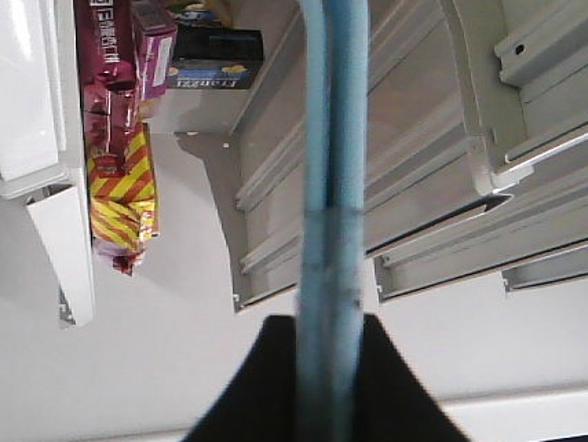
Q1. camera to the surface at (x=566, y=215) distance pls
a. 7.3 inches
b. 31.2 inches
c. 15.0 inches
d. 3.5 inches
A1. b

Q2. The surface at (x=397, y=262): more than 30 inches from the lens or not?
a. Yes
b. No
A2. a

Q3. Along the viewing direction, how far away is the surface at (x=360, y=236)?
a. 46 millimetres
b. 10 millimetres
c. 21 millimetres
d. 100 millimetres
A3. d

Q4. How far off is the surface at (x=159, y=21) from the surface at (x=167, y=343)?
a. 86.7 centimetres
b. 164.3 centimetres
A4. a

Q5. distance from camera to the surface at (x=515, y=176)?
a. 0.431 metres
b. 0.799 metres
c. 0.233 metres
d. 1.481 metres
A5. a

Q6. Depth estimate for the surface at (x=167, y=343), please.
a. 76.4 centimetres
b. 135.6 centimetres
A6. b

